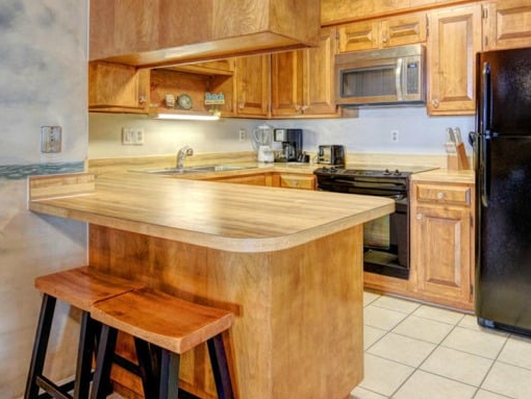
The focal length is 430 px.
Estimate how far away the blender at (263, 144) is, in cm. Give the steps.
Edges: (263, 124), (263, 163)
Real size ≈ 37.4 cm
Size in the image = 163 − 124 = 39 px
Depth = focal length × real size ÷ size in the image = 430 × 37.4 ÷ 39 = 412.4 cm
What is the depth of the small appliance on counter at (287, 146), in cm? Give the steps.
Edges: (288, 128), (288, 161)
Real size ≈ 32.1 cm
Size in the image = 161 − 128 = 33 px
Depth = focal length × real size ÷ size in the image = 430 × 32.1 ÷ 33 = 418.3 cm
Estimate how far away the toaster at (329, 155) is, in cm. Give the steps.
Edges: (316, 155), (345, 155)
Real size ≈ 25.4 cm
Size in the image = 345 − 316 = 29 px
Depth = focal length × real size ÷ size in the image = 430 × 25.4 ÷ 29 = 376.6 cm
